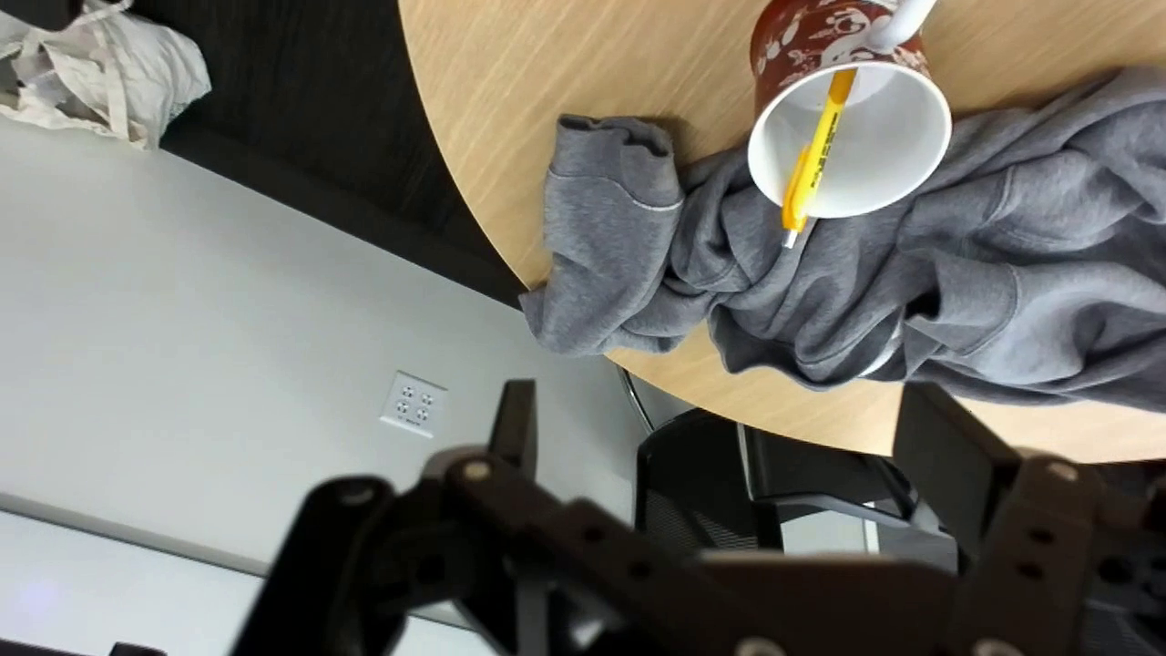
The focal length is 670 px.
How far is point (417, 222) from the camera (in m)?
1.646
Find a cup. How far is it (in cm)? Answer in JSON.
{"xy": [820, 37], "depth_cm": 30.8}
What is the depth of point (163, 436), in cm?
116.6
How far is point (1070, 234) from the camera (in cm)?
37.7
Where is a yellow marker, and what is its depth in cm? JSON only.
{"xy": [812, 160], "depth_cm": 33.6}
